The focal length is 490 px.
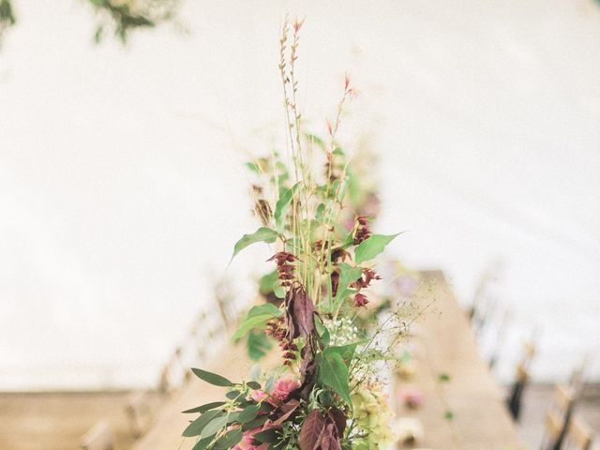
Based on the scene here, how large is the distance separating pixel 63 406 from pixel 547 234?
368 centimetres

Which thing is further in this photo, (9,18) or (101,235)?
(101,235)

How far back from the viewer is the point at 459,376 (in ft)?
6.79

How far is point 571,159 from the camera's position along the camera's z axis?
3.23 meters

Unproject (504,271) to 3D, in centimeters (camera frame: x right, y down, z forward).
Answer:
(146, 33, 350)

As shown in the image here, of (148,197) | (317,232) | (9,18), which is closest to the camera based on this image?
(317,232)

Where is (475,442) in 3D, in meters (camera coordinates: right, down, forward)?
(0.59, 0.73, 1.65)

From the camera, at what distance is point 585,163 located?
3.22 m

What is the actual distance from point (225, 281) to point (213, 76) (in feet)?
4.24

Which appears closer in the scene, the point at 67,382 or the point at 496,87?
the point at 496,87

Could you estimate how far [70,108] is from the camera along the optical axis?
3.11m

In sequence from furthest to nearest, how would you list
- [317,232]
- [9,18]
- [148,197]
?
[148,197]
[9,18]
[317,232]

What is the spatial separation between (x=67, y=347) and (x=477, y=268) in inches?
121

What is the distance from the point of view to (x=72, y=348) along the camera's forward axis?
3691 millimetres

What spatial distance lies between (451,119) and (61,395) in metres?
3.46

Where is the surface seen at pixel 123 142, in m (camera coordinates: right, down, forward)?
(-1.17, -0.55, 3.24)

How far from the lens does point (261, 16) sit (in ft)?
9.90

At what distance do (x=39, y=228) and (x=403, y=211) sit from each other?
2532mm

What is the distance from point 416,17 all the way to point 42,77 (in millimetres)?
2331

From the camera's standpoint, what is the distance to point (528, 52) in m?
3.02

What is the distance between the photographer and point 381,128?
127 inches

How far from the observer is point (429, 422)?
1.77 m

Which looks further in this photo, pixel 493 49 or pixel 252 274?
pixel 493 49
